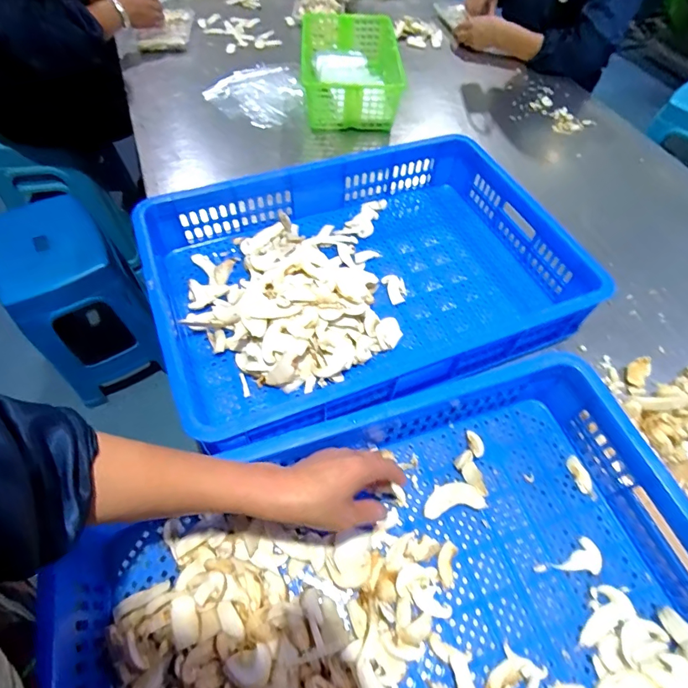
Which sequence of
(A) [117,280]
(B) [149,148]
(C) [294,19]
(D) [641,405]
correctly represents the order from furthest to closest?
(C) [294,19] > (A) [117,280] > (B) [149,148] > (D) [641,405]

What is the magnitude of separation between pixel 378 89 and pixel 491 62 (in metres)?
0.571

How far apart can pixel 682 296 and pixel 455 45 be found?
96.0 centimetres

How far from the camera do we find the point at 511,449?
0.544 meters

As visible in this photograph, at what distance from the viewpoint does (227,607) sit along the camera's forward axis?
16.34 inches

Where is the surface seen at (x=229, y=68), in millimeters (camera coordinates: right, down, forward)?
(-275, -659, 1011)

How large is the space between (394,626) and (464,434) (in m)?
0.233

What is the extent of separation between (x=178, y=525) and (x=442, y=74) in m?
1.206

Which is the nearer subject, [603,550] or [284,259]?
[603,550]

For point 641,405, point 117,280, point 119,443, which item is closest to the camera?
point 119,443

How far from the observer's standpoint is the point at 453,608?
449 millimetres

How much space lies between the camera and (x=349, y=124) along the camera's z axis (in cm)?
92.6

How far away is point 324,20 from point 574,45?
0.657 meters

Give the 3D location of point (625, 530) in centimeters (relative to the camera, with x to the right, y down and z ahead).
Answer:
(32.1, 21.2, 48.2)

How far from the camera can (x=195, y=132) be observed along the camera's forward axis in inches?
35.77

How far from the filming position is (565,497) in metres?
0.509

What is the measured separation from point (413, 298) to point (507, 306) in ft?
0.495

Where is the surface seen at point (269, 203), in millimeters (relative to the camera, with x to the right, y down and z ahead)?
(-127, -237, 714)

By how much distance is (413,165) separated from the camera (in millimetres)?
781

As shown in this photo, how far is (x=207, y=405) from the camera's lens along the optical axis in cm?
55.0

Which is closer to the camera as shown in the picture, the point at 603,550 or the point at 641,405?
the point at 603,550

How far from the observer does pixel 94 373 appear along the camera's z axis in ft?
4.007

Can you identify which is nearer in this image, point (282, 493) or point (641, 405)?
point (282, 493)
